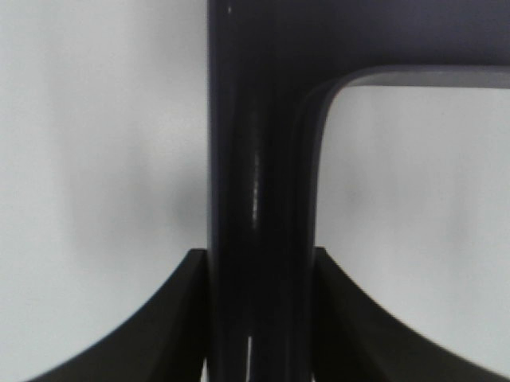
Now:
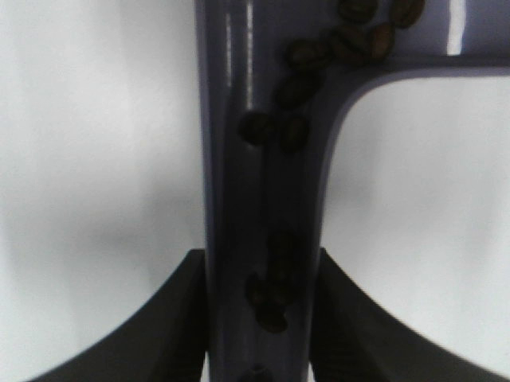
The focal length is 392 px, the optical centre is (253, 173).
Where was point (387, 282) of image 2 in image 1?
[432, 243]
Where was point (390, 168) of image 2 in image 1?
[430, 144]
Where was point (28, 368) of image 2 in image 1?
hidden
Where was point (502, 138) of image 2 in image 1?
out of view
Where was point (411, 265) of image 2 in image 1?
[452, 228]
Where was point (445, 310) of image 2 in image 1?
[483, 269]
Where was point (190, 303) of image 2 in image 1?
on the gripper
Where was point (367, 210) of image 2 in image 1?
[413, 180]
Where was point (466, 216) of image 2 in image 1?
[496, 185]
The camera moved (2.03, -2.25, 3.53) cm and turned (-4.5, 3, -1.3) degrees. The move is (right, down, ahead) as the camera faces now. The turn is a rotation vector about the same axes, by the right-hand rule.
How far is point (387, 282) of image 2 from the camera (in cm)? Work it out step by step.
Match in image 1: (432, 243)
Lens distortion: small
With the camera's turn undone = (432, 243) rotated by (4.5, -3, 1.3) degrees = (405, 214)
Parallax in y = 214 - 282 = -68 px
Pixels from centre = 214 - 173 = 41 px
Depth = (focal length × move down - pixels from centre × move ahead) / parallax = (392 × (-2.25) - 41 × 3.53) / (-68) = (-882 - 144.73) / (-68) = -1026.73 / (-68) = 15.1 cm
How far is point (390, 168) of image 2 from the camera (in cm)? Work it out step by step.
Match in image 1: (430, 144)
Lens distortion: small
With the camera's turn undone = (430, 144) rotated by (4.5, -3, 1.3) degrees = (408, 118)
Parallax in y = 118 - 168 = -50 px
Pixels from centre = 118 - 173 = -55 px
Depth = (focal length × move down - pixels from centre × move ahead) / parallax = (392 × (-2.25) - (-55) × 3.53) / (-50) = (-882 - (-194.15)) / (-50) = -687.85 / (-50) = 13.8 cm
